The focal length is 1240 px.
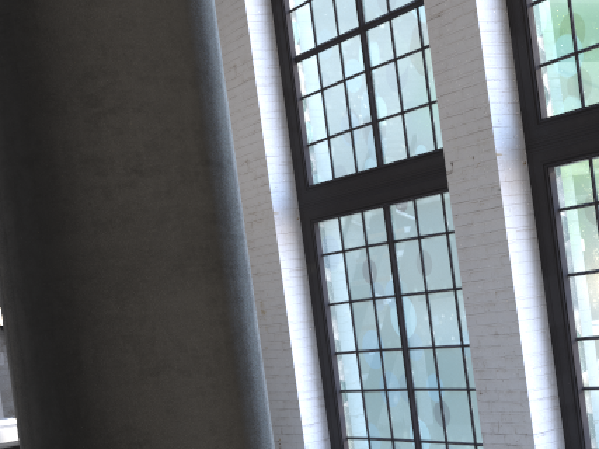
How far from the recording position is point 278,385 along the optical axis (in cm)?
1091

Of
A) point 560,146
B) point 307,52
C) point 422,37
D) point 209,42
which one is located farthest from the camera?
point 307,52

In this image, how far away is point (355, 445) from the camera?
1051cm

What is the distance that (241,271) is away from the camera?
2.57 meters

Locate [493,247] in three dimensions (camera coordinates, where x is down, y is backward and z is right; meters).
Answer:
(0.16, -8.23, 1.29)

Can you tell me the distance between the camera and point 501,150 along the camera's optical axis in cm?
816

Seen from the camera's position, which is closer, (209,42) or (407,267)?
(209,42)

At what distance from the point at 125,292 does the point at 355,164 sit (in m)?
7.80

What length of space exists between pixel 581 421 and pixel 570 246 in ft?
3.77

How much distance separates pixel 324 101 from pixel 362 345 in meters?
2.06

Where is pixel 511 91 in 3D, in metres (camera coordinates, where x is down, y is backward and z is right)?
(-0.87, -8.26, 1.40)

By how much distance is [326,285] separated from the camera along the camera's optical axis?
1068 centimetres

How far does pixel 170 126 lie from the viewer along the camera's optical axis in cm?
246

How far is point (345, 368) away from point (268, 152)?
6.46ft

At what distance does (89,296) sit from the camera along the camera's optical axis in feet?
7.86

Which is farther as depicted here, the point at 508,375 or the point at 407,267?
the point at 407,267

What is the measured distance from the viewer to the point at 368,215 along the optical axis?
33.0 feet

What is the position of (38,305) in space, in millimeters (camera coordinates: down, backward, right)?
(158, -2437, -507)

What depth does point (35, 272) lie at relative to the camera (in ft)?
8.00

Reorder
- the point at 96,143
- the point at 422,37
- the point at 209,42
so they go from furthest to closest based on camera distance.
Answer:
the point at 422,37 > the point at 209,42 > the point at 96,143

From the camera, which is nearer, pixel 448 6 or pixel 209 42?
pixel 209 42

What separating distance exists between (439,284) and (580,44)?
2.26 metres

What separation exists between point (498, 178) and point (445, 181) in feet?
3.11
